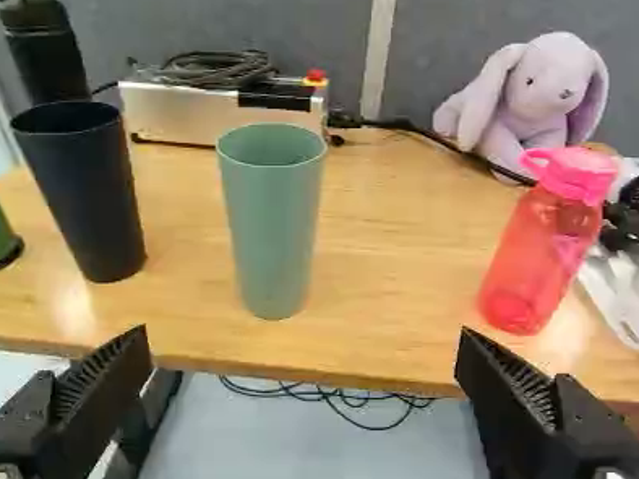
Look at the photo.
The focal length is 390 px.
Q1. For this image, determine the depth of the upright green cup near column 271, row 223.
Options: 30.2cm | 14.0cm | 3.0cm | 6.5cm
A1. 30.2cm

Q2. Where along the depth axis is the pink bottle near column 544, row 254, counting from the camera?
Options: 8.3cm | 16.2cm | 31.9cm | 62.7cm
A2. 31.9cm

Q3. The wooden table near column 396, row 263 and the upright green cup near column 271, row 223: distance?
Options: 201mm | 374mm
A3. 201mm

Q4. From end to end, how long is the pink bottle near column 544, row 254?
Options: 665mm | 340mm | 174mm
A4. 174mm

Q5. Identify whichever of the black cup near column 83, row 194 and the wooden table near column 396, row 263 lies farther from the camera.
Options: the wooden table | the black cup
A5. the wooden table

